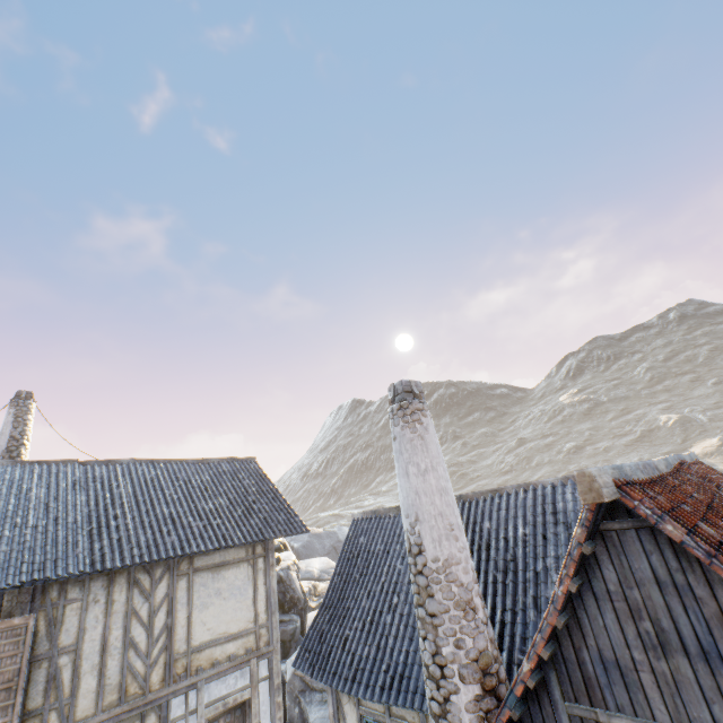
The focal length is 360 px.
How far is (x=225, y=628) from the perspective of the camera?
9.61m

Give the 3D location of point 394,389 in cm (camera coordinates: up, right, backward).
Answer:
(-50, 61, -658)

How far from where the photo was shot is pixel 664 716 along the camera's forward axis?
351 cm

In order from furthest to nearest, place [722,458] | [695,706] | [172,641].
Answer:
[722,458] > [172,641] > [695,706]

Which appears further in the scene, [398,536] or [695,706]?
[398,536]

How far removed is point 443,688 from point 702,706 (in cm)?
271

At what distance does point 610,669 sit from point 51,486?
12547 millimetres

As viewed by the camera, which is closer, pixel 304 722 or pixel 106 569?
pixel 106 569

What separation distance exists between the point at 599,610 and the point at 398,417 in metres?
3.50

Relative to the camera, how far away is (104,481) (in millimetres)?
10703

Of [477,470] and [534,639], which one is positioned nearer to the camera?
[534,639]

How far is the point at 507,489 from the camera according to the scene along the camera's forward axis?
25.3 feet

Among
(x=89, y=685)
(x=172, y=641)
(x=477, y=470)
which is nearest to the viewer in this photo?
(x=89, y=685)

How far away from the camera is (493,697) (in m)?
4.59

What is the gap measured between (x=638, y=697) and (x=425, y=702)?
3497 mm

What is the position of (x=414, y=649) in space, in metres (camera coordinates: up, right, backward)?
(-5.26, 0.96, -6.61)

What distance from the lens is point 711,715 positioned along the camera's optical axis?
3.30m

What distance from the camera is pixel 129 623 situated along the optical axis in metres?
8.38

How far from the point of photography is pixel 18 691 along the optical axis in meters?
6.71

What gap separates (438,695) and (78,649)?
25.7 feet

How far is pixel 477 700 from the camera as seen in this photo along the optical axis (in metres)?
4.54

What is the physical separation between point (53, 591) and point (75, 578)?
384mm

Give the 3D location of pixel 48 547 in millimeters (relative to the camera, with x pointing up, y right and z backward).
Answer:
(-4106, -6927, -7988)
